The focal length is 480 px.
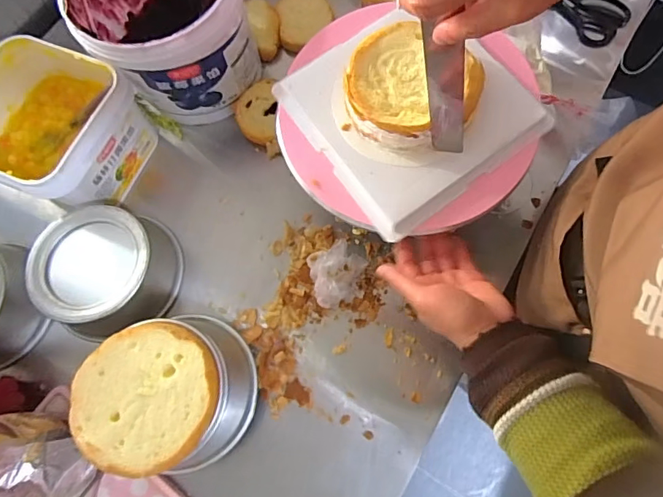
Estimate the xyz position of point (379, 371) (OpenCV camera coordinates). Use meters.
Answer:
(0.059, 0.143, 0.578)

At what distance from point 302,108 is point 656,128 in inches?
13.41

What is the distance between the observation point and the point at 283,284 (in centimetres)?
61.4

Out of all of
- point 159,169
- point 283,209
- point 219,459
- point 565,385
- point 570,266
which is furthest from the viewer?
point 159,169

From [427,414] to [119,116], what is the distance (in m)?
0.500

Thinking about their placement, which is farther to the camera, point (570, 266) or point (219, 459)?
point (219, 459)

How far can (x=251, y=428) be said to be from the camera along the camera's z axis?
573 mm

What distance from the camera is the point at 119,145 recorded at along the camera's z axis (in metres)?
0.609

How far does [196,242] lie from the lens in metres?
0.640

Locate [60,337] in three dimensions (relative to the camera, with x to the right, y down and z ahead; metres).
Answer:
(-0.351, 0.112, 0.677)

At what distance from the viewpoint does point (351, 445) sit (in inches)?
22.11

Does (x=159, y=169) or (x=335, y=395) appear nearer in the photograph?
(x=335, y=395)

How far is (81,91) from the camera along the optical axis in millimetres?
644

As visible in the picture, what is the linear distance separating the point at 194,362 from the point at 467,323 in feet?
0.856

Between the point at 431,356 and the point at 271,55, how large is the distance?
1.579 feet

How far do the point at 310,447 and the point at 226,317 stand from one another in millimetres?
180

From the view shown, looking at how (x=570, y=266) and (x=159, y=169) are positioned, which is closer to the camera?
(x=570, y=266)

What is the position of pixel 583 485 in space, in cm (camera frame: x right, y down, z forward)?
(17.6, 16.3, 33.7)

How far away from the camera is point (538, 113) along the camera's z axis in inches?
19.08

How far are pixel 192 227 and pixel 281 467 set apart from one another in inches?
12.13

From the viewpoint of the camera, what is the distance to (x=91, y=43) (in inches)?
20.58

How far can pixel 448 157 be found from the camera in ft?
1.583

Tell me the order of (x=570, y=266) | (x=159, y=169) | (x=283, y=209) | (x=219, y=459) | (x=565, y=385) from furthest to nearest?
(x=159, y=169) → (x=283, y=209) → (x=219, y=459) → (x=570, y=266) → (x=565, y=385)
